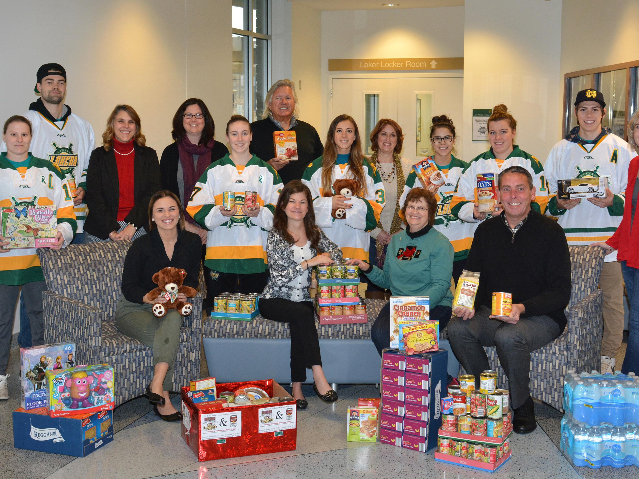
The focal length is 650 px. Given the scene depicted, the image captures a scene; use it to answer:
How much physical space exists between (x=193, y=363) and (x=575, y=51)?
19.5 feet

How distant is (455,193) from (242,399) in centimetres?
219

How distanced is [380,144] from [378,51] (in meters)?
5.47

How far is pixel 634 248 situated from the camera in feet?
11.6

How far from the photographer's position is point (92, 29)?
18.3 ft

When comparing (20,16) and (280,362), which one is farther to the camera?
(20,16)

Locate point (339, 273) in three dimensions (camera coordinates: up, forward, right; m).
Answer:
(-0.20, 3.85, 0.12)

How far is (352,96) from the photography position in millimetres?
9956

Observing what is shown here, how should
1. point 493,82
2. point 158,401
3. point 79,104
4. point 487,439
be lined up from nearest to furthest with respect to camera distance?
point 487,439 < point 158,401 < point 79,104 < point 493,82

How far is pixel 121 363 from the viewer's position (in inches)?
137

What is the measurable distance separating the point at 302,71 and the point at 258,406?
719cm

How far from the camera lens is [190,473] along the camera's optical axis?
9.55 feet

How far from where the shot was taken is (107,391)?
10.7ft

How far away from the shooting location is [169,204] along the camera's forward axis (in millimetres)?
3747

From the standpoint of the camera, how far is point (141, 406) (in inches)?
149

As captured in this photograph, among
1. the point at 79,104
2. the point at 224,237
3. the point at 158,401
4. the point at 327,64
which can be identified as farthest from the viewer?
the point at 327,64

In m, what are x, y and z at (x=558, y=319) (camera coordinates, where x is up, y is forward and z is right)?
(-0.42, 3.43, 1.27)

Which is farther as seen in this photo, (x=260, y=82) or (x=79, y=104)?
(x=260, y=82)

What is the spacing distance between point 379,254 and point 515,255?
57.5 inches

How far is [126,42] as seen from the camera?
608 centimetres

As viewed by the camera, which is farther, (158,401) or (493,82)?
(493,82)

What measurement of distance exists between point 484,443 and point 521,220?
1226 millimetres

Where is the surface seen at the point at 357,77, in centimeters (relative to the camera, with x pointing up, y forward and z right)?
(247, 986, 58)
